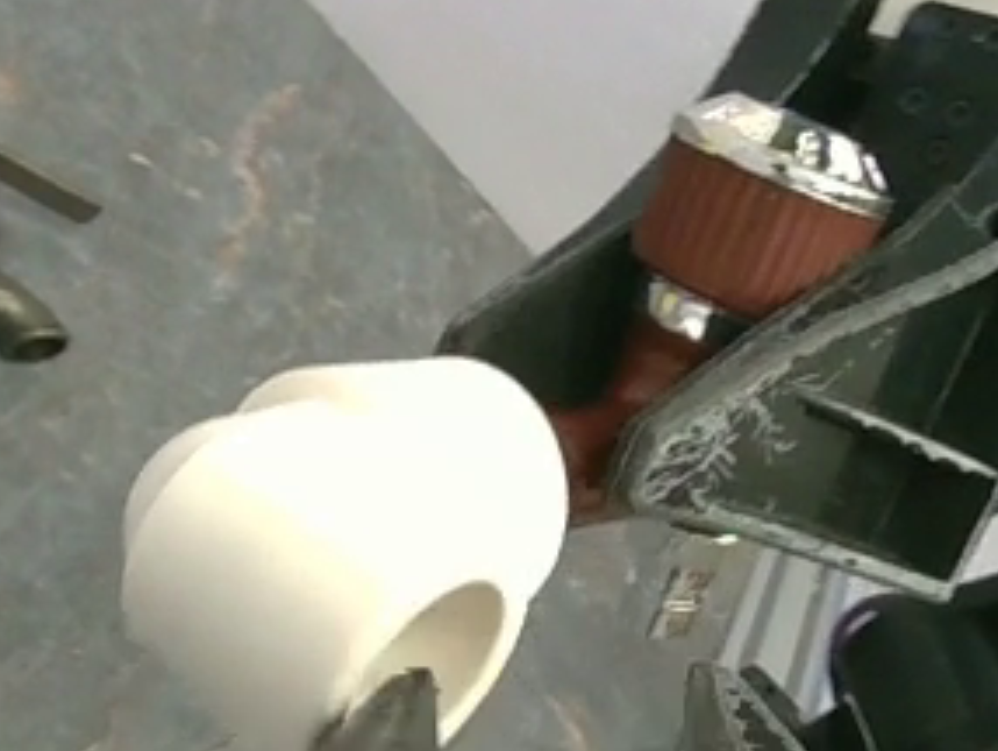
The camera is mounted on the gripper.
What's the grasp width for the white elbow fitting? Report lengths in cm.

Approximately 5.1 centimeters

